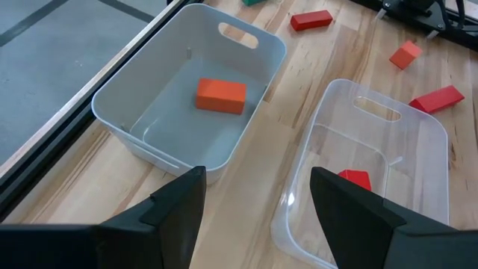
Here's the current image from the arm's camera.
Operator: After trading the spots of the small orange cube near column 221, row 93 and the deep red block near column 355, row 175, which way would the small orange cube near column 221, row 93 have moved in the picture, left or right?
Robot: right
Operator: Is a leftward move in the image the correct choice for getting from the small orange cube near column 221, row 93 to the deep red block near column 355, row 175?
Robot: no
